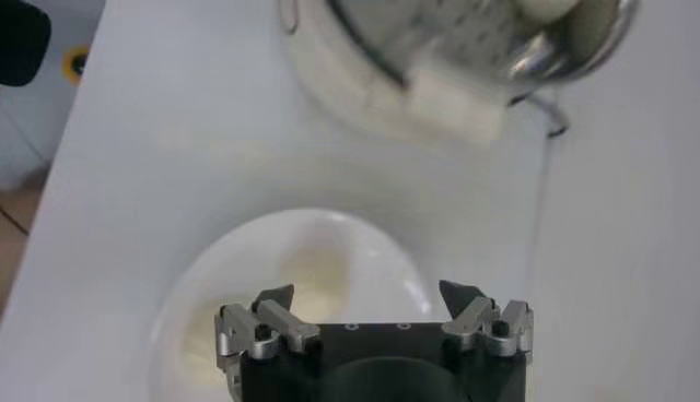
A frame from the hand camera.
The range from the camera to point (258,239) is 37.0 cm.
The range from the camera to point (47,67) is 73.2 cm.
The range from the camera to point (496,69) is 33.9 cm.
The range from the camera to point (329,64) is 33.0 cm.
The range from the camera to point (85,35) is 75.4 cm.
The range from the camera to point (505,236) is 51.4 cm.
